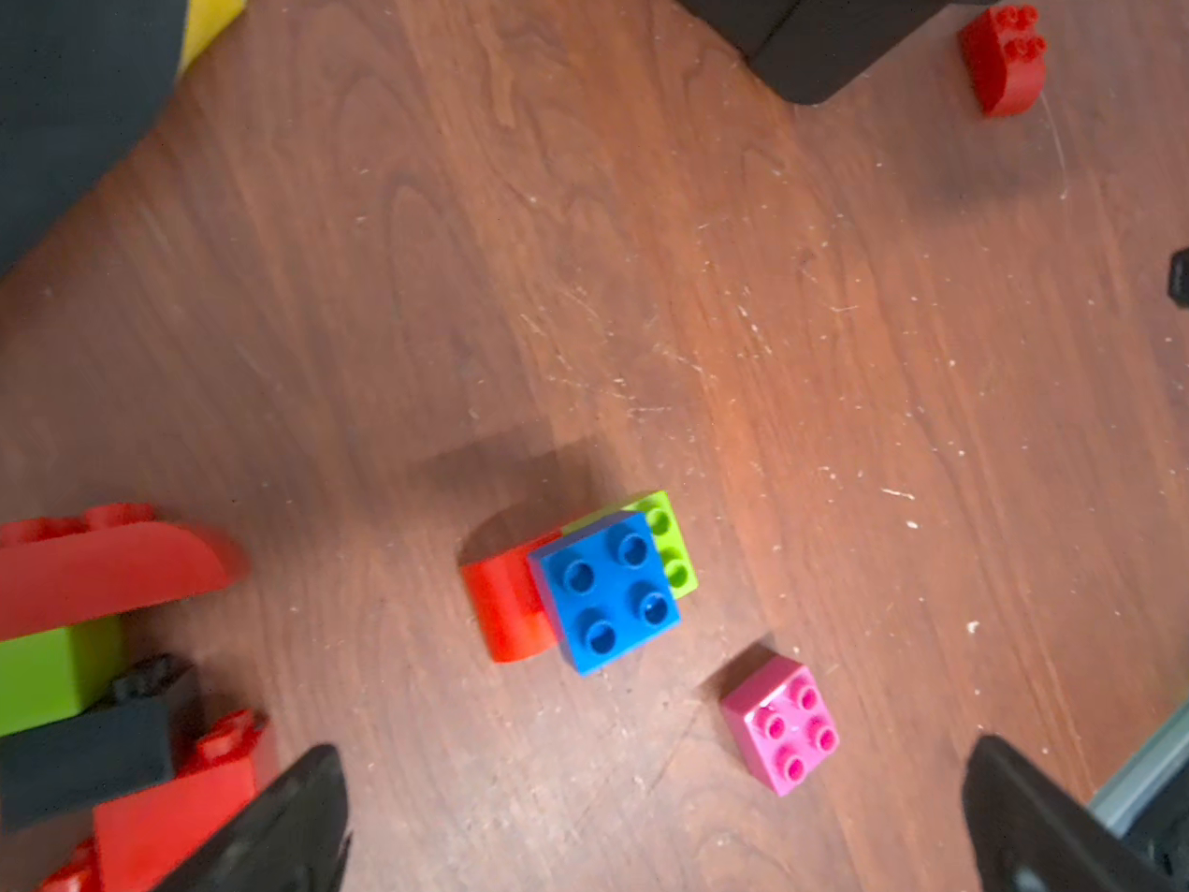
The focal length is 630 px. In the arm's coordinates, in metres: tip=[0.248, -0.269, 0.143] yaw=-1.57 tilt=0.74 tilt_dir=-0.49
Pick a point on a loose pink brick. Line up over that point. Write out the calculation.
Loose pink brick: pixel (785, 731)
Where the gripper would land: (518, 635)
Offset right in the image ≈ 0.095 m
Offset up in the image ≈ -0.037 m
Image right, in the arm's axes = (cos(yaw), sin(yaw)) = (cos(-1.57), sin(-1.57)) = (0.001, -1.000)
Image up, in the arm's axes = (-sin(yaw), cos(yaw)) = (1.000, 0.001)
Move = offset right × image right + offset up × image up = 0.095 × (0.001, -1.000) + (-0.037) × (1.000, 0.001) = (-0.037, -0.095) m
Target = tip + move = (0.248, -0.269) + (-0.037, -0.095) = (0.211, -0.364) m
Length of the move = √((-0.037)² + (-0.095)²) = 0.102 m
Lined up before the move (within 0.02 m)? 0.102 ≥ 0.02, so no
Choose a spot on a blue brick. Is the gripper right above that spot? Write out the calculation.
Blue brick: pixel (601, 588)
Where the gripper would land: (518, 635)
Offset right in the image ≈ 0.013 m
Offset up in the image ≈ 0.016 m
Image right, in the arm's axes = (cos(yaw), sin(yaw)) = (cos(-1.57), sin(-1.57)) = (0.001, -1.000)
Image up, in the arm's axes = (-sin(yaw), cos(yaw)) = (1.000, 0.001)
Move = offset right × image right + offset up × image up = 0.013 × (0.001, -1.000) + 0.016 × (1.000, 0.001) = (0.016, -0.013) m
Target = tip + move = (0.248, -0.269) + (0.016, -0.013) = (0.264, -0.282) m
Length of the move = √(0.016² + (-0.013)²) = 0.021 m
Lined up (within 0.02 m)? 0.021 ≥ 0.02, so no
